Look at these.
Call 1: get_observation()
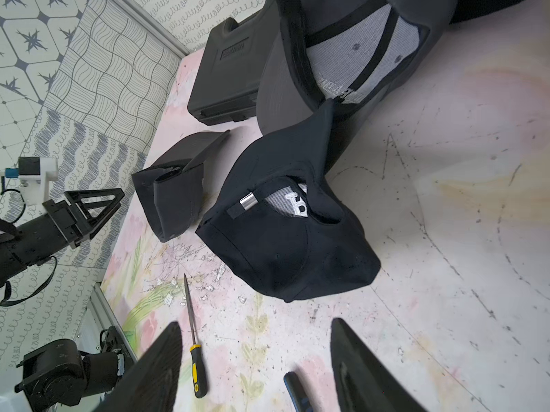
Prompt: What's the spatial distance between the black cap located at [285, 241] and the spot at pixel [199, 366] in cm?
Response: distance from the black cap located at [285, 241] to the spot at pixel [199, 366] is roughly 21.5 cm

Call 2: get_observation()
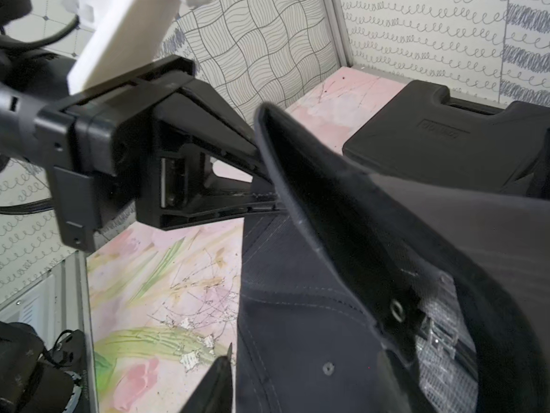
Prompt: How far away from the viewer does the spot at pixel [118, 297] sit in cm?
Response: In camera coordinates, the spot at pixel [118, 297] has a depth of 56.2 cm.

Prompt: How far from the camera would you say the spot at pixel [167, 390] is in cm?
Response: The estimated depth of the spot at pixel [167, 390] from the camera is 41.8 cm.

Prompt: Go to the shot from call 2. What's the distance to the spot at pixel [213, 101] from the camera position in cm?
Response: The camera is separated from the spot at pixel [213, 101] by 16.4 cm.

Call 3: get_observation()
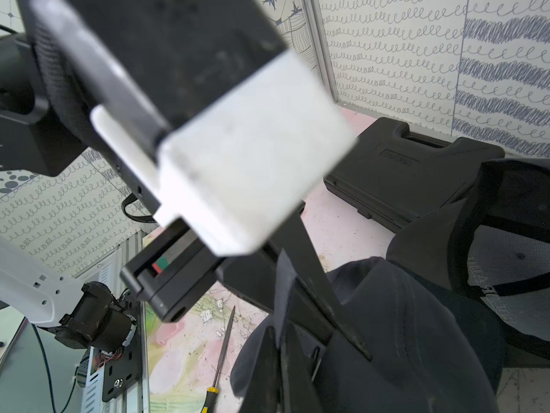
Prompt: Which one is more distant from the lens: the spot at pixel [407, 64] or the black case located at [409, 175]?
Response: For the spot at pixel [407, 64] versus the black case located at [409, 175], the deeper object is the spot at pixel [407, 64].

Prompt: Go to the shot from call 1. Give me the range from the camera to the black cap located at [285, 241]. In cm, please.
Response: From where the picture was taken, the black cap located at [285, 241] is about 29.6 cm away.

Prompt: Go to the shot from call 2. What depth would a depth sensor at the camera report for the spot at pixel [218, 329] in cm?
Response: From where the picture was taken, the spot at pixel [218, 329] is about 44.2 cm away.

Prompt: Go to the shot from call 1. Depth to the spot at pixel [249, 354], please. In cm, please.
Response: The spot at pixel [249, 354] appears at a camera distance of 29.7 cm.

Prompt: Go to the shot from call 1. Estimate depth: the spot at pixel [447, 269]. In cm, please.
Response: The spot at pixel [447, 269] lies at roughly 21.3 cm from the camera.

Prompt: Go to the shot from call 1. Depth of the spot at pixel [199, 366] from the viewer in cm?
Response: Along the camera's viewing axis, the spot at pixel [199, 366] is 32.7 cm out.

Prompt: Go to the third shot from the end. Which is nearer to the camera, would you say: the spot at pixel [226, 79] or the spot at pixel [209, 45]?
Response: Looking at the spot at pixel [226, 79] and the spot at pixel [209, 45], the camera sits closer to the spot at pixel [226, 79].

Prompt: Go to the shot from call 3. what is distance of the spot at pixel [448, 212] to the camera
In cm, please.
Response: Looking through the camera, the spot at pixel [448, 212] is about 31.1 cm away.

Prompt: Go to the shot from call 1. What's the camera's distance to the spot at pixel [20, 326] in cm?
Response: The distance from the camera to the spot at pixel [20, 326] comes out to 53.6 cm.

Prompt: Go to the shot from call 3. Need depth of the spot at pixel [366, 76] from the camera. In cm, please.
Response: Looking through the camera, the spot at pixel [366, 76] is about 63.2 cm away.

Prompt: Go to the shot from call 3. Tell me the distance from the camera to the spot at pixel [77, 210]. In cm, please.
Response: The spot at pixel [77, 210] has a depth from the camera of 62.5 cm.

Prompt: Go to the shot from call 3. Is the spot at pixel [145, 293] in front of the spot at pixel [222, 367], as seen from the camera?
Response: Yes.

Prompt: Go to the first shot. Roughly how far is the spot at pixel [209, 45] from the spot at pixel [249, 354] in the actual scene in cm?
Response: The distance from the spot at pixel [209, 45] to the spot at pixel [249, 354] is 52.2 cm.

